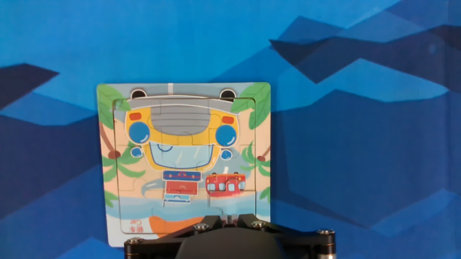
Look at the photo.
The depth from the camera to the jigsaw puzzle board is 285 millimetres.
